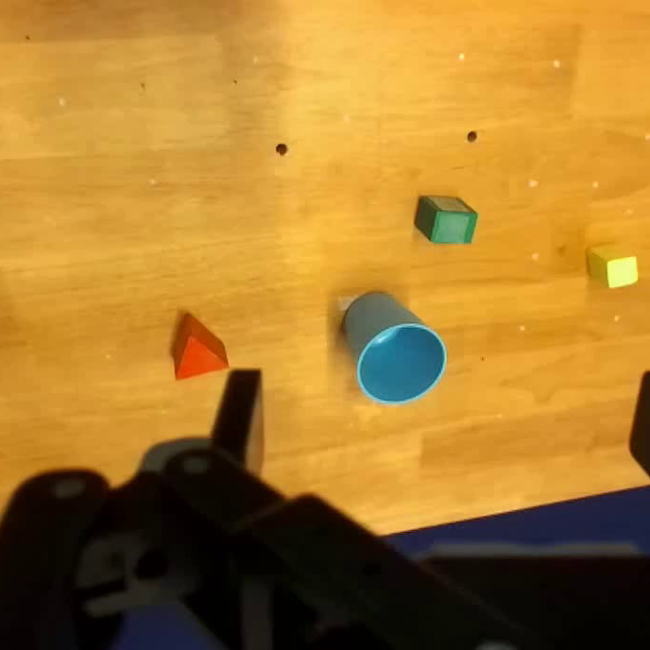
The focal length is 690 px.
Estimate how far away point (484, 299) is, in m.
0.68
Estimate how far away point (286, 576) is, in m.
0.09
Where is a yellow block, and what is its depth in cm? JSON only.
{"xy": [611, 265], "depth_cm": 66.2}
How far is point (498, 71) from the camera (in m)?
0.57
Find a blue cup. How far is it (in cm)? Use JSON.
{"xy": [397, 348], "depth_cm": 66.1}
